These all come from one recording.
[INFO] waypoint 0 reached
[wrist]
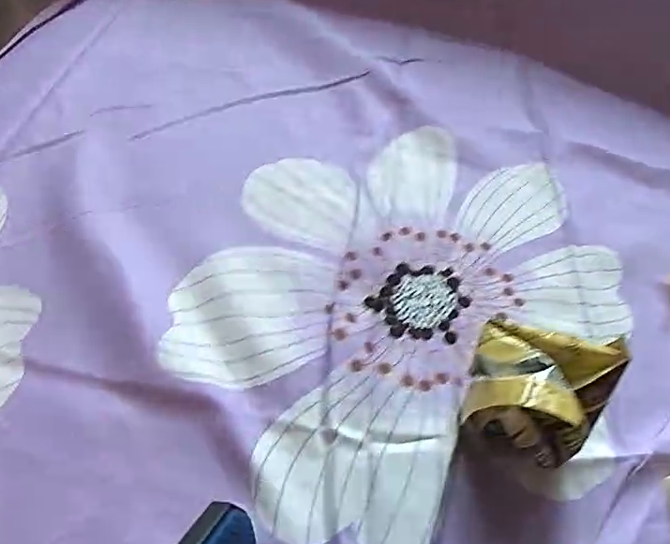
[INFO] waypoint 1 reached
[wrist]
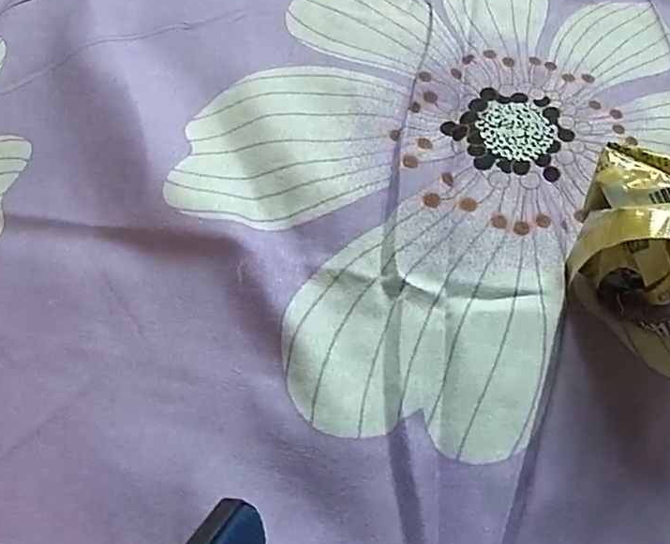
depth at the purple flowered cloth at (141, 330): 17.0 centimetres
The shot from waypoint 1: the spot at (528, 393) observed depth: 15.9 centimetres
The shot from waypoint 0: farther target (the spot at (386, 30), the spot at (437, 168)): the spot at (386, 30)
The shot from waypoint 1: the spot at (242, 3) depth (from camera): 24.9 centimetres
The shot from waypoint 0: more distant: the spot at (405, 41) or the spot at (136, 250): the spot at (405, 41)
